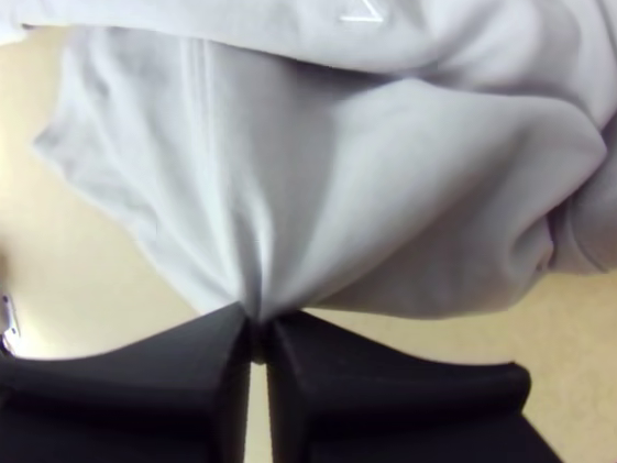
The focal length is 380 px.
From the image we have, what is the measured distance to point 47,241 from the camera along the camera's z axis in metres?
0.212

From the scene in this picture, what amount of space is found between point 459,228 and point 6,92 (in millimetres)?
288

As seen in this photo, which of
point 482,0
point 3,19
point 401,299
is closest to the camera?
point 482,0

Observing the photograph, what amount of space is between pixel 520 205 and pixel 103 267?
0.203 metres

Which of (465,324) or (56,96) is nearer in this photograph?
(465,324)

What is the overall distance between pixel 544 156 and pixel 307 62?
0.076 metres

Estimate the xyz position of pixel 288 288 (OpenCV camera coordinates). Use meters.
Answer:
(-0.005, 0.015, 0.098)

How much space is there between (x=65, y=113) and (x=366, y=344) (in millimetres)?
190

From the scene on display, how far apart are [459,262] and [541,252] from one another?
2.6 centimetres

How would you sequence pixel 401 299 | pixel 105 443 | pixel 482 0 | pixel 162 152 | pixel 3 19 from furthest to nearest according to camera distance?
pixel 3 19 > pixel 162 152 > pixel 401 299 > pixel 482 0 > pixel 105 443

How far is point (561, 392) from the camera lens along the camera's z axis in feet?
0.393

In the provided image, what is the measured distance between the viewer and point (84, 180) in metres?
0.171

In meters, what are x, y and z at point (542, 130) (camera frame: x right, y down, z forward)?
(0.059, -0.024, 0.079)

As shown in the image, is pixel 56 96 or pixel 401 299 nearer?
pixel 401 299

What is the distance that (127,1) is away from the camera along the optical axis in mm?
121

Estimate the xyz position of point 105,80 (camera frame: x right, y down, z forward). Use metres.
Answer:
(-0.092, -0.069, 0.145)

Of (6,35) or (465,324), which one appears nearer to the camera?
(465,324)

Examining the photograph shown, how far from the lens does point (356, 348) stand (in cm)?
6.6

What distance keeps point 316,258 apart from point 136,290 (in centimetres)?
13.2

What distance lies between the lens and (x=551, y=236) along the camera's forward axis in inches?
3.75

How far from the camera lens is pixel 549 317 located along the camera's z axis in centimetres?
11.5

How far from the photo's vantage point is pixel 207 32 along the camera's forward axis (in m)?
0.115

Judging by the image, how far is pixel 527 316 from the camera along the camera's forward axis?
118 mm
